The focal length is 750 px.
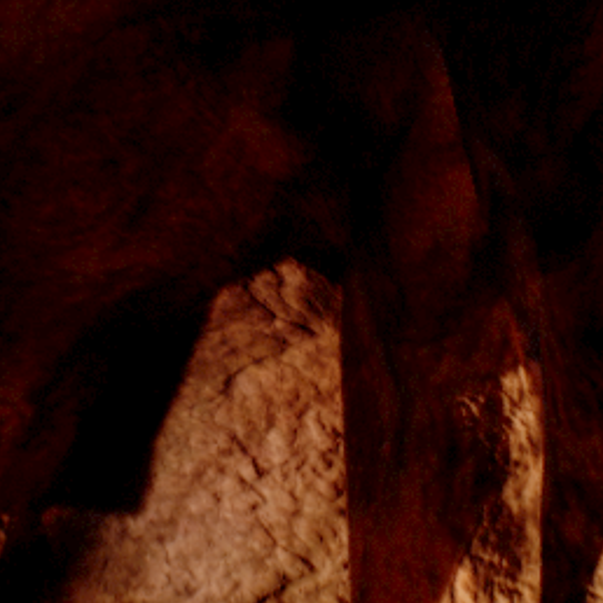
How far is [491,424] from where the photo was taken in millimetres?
3850

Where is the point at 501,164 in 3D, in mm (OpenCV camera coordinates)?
(1380, -964, 5135)

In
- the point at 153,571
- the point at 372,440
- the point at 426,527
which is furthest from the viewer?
the point at 426,527

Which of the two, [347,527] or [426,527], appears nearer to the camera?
[347,527]

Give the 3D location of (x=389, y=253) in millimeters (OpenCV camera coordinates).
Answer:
(460, -268, 3969)

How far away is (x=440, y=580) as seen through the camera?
3.61m

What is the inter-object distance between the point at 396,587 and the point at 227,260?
1.63m

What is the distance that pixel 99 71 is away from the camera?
10.7 ft

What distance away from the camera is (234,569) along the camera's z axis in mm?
3114

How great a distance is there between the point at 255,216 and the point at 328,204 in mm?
565

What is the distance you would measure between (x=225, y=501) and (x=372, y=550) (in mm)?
751

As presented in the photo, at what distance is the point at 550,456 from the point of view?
4.34 m

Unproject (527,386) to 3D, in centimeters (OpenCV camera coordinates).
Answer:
(117, 43, 399)

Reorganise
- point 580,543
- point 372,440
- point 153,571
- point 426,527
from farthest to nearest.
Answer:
point 580,543 → point 426,527 → point 372,440 → point 153,571

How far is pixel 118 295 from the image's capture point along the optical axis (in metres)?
3.01

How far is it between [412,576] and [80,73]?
270 cm

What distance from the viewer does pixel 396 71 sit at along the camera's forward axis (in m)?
4.45

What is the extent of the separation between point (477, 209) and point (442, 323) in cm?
79

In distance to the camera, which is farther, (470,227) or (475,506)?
(470,227)

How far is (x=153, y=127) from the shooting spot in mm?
3223

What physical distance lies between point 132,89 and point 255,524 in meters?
1.93

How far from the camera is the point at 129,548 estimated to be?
3001mm

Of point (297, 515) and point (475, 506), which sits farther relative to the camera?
point (475, 506)
